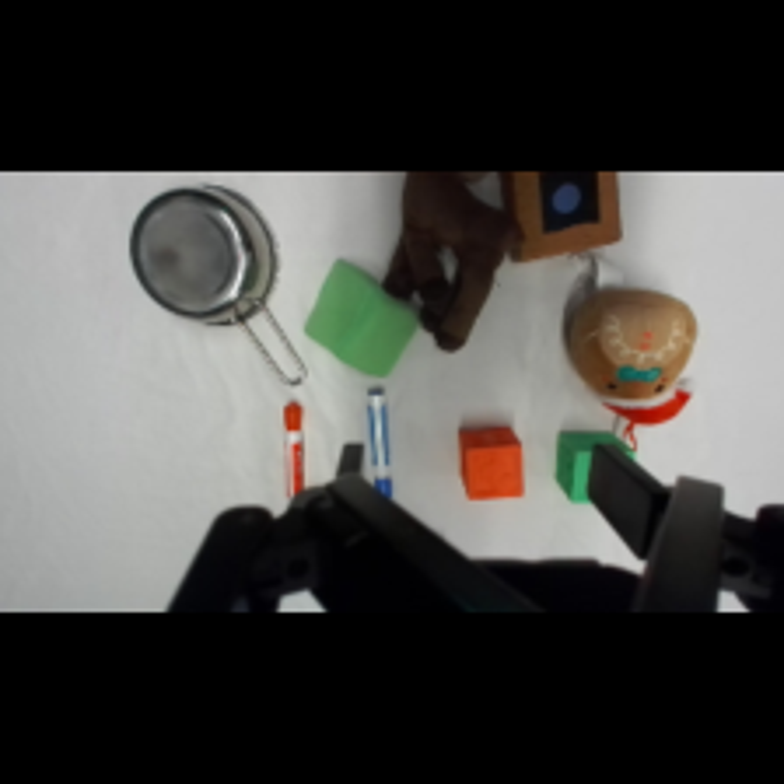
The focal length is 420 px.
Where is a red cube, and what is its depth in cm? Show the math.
Pixel: (491, 460)
Opposite edges: (491, 425), (491, 498)
Apparent span = 498 - 425 = 73 px
True span: about 7.7 cm
Distance from the camera = focal length * true span / apparent span = 420 * 7.7 / 73 = 44.3 cm
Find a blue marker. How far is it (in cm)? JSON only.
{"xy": [379, 439], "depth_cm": 45.4}
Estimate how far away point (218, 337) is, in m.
0.446
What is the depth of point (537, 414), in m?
0.459
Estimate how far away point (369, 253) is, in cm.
42.0
